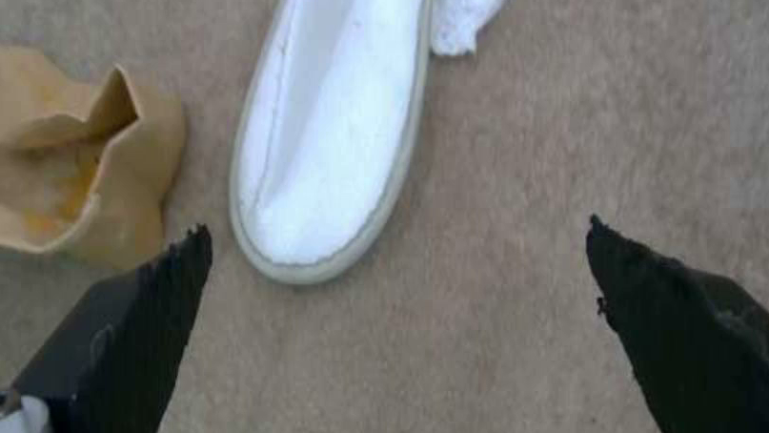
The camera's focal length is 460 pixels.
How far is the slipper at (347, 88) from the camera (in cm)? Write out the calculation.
True span ≈ 10.5 cm
Edge pixels: (257, 66), (422, 108)
Span in the image = √((422 - 257)² + (108 - 66)²) = 170 px
Depth = focal length × true span / span in the image = 460 × 10.5 / 170 = 28.4 cm
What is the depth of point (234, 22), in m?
0.318
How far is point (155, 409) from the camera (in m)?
0.094
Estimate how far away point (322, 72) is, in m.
0.263
